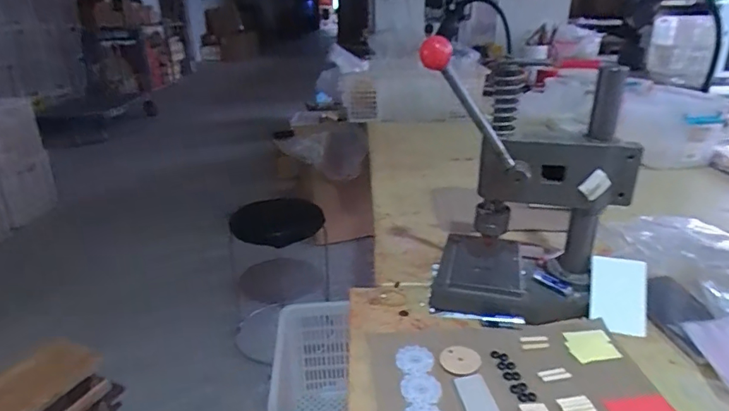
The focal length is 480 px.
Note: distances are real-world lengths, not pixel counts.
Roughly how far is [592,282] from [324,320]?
906mm

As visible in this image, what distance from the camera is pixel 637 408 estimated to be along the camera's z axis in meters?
0.46

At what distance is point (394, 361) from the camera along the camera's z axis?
1.687 feet

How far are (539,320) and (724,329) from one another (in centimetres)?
19.1

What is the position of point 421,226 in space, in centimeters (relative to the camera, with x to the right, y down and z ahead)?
(10.3, 3.7, 86.8)

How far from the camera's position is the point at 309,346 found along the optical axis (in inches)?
54.72

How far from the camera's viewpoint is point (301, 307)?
52.61 inches

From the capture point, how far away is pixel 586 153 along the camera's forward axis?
1.824 feet

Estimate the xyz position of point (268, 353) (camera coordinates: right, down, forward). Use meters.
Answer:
(-0.314, 0.487, 1.589)

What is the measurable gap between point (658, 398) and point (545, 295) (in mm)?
161

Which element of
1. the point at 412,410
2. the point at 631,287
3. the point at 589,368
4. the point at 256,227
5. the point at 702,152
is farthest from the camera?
the point at 256,227

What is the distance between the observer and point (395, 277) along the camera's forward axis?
68.9 centimetres

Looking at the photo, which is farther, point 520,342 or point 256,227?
point 256,227

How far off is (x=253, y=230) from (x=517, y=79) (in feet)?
3.74

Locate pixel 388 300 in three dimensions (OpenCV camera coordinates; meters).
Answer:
(0.032, 0.123, 0.631)

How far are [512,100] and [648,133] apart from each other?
0.72 meters

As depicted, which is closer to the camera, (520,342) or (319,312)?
(520,342)

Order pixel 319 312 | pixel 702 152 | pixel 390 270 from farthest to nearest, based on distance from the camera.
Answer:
pixel 319 312
pixel 702 152
pixel 390 270

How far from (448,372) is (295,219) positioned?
1.11 meters

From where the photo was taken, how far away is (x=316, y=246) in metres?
2.32

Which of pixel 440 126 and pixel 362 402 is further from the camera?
pixel 440 126

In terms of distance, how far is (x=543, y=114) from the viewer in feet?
5.07

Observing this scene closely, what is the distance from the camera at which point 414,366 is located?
50.8cm
